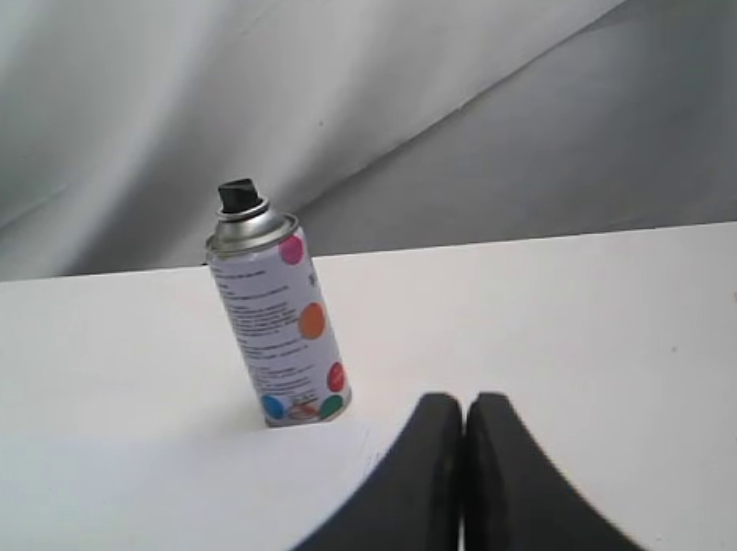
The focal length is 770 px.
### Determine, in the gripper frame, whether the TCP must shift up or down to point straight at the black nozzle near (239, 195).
Move down.

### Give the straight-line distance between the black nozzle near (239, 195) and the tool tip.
About 37.4 cm straight-line.

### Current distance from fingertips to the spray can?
Approximately 35.9 cm.

